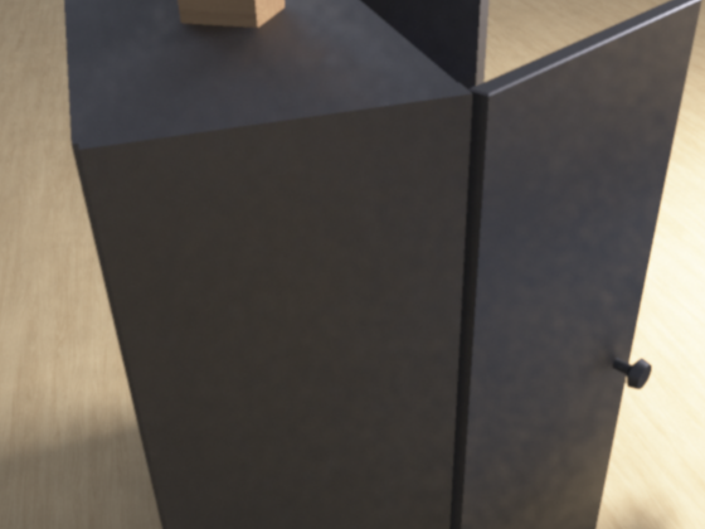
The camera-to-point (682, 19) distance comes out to 56.9 centimeters.
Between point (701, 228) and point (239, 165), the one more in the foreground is point (239, 165).
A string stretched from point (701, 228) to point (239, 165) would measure 128.4 centimeters.
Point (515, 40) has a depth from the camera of 244.9 centimeters.
